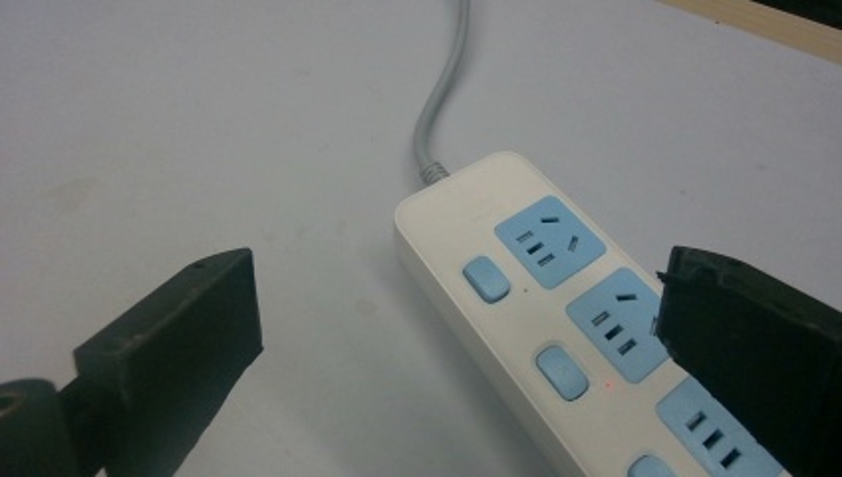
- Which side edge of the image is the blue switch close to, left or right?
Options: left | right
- right
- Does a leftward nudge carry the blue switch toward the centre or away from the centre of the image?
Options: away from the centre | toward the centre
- toward the centre
